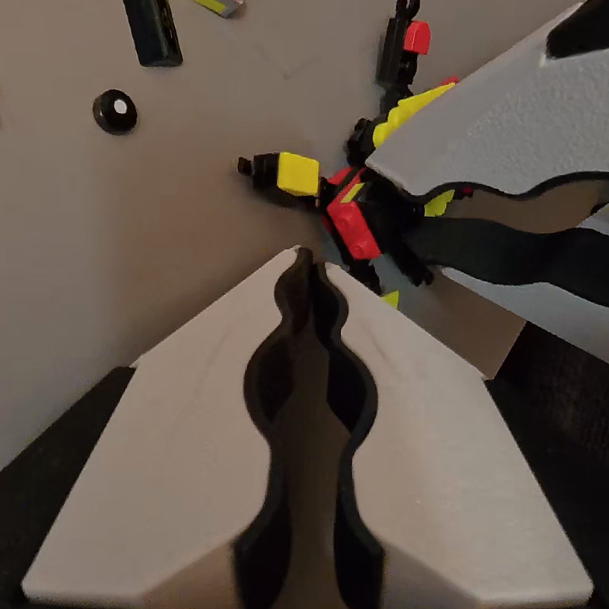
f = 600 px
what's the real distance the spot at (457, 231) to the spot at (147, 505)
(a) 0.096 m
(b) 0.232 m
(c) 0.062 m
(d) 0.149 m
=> (a) 0.096 m
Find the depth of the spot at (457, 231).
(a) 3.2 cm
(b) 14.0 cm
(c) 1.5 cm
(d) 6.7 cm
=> (b) 14.0 cm
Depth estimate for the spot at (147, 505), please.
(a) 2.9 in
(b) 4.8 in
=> (a) 2.9 in
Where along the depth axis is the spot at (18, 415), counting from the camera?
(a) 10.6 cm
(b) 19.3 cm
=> (a) 10.6 cm
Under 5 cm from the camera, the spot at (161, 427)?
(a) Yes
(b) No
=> (b) No
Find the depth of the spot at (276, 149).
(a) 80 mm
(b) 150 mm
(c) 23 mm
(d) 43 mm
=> (b) 150 mm
